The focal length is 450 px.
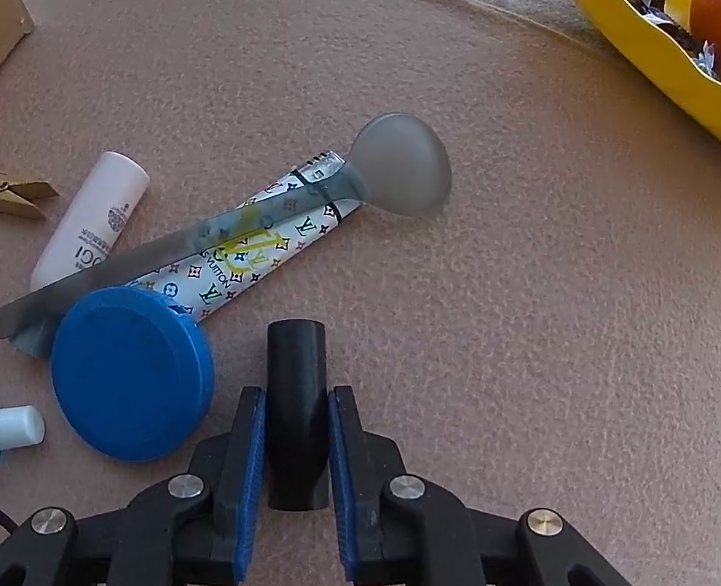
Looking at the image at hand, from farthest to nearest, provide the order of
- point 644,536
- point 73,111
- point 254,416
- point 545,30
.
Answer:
point 545,30
point 73,111
point 644,536
point 254,416

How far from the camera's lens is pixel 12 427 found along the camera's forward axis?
0.336 ft

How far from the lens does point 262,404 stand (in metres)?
0.111

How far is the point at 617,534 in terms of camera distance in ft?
0.407

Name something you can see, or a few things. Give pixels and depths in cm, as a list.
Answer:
- bench [512, 288]: 14.7 cm

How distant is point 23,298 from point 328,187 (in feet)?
0.335

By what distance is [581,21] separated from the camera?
0.681ft

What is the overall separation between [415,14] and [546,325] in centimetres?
15.3

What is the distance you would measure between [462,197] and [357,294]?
5.3 centimetres

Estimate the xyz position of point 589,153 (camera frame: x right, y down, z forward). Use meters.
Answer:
(0.101, -0.059, 0.170)

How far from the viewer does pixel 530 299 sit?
0.146 metres

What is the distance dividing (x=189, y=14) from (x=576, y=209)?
19.3 centimetres

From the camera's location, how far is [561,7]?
210 millimetres

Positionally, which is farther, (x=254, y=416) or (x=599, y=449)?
(x=599, y=449)

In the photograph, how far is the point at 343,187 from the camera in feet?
0.455

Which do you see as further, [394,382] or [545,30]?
[545,30]

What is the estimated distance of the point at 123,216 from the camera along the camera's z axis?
0.129 m

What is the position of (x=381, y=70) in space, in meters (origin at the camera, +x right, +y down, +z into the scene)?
(0.011, -0.092, 0.171)
